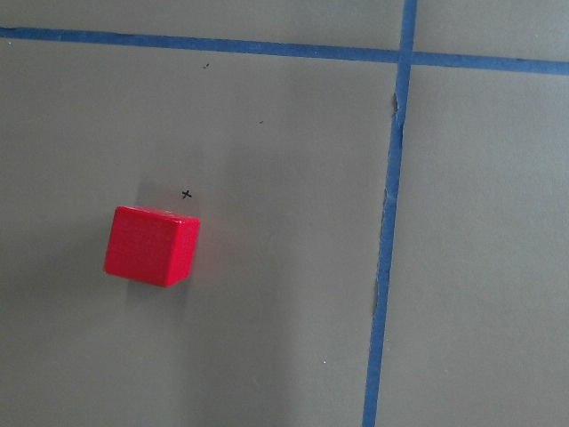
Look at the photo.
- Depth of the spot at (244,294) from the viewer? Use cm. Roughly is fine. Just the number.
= 34
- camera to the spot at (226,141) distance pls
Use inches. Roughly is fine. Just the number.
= 13
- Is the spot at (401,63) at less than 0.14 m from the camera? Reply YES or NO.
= NO
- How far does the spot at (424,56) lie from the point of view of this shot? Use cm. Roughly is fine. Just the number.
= 33
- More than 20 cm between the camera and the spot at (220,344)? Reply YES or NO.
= YES
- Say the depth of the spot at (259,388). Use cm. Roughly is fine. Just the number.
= 33
